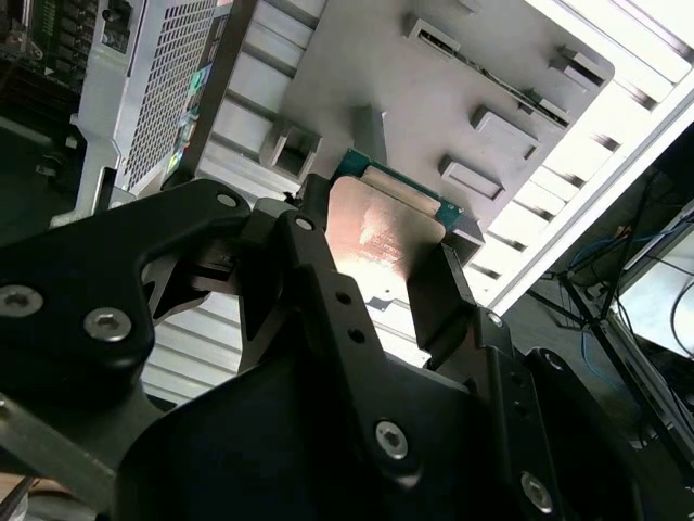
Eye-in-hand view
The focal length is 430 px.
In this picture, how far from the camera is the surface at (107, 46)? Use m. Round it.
roughly 0.18 meters
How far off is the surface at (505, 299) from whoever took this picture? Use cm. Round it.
roughly 46 centimeters
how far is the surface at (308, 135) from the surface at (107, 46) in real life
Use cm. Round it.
roughly 19 centimeters
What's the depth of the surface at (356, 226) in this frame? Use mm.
roughly 144 millimeters
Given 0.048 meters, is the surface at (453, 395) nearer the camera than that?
nope
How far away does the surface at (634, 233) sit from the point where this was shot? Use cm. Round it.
roughly 121 centimeters
